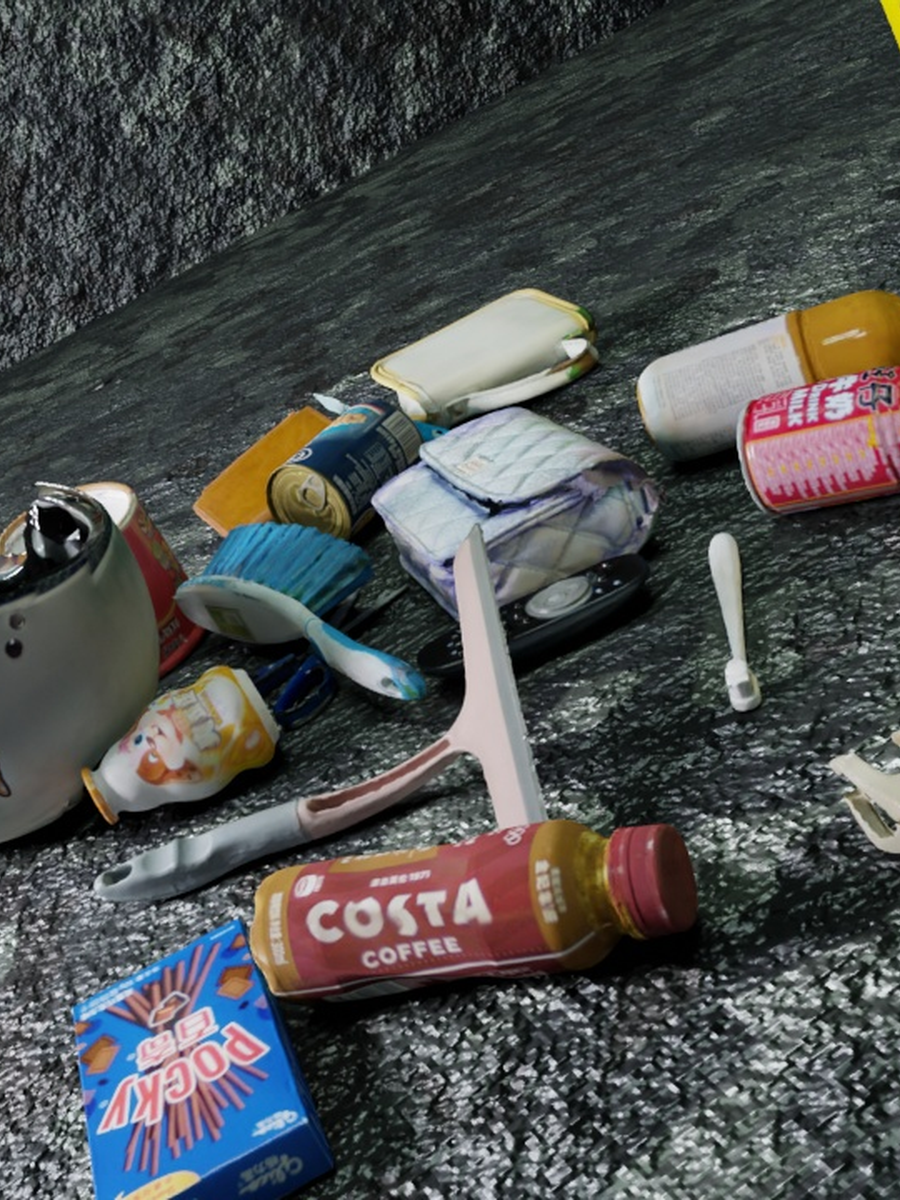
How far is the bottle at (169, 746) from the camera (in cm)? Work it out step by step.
Endpoints: (92, 799), (268, 703)
True span ≈ 11.2 cm
Span in pixels = sqrt((268 - 92)^2 + (799 - 703)^2) = 200 px
Focal length ≈ 1530 px
Distance = focal length * true span / span in pixels = 1530 * 11.2 / 200 = 85.7 cm
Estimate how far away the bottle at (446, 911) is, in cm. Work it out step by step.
Endpoints: (249, 939), (696, 877)
True span ≈ 17.7 cm
Span in pixels = sqrt((696 - 249)^2 + (939 - 877)^2) = 451 px
Distance = focal length * true span / span in pixels = 1530 * 17.7 / 451 = 60.0 cm
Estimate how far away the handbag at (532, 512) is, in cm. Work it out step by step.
Endpoints: (402, 566), (644, 471)
True span ≈ 16.0 cm
Span in pixels = sqrt((644 - 402)^2 + (566 - 471)^2) = 260 px
Distance = focal length * true span / span in pixels = 1530 * 16.0 / 260 = 94.2 cm
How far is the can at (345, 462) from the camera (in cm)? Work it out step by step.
Endpoints: (391, 404), (295, 523)
True span ≈ 11.5 cm
Span in pixels = sqrt((391 - 295)^2 + (523 - 404)^2) = 153 px
Distance = focal length * true span / span in pixels = 1530 * 11.5 / 153 = 115.0 cm
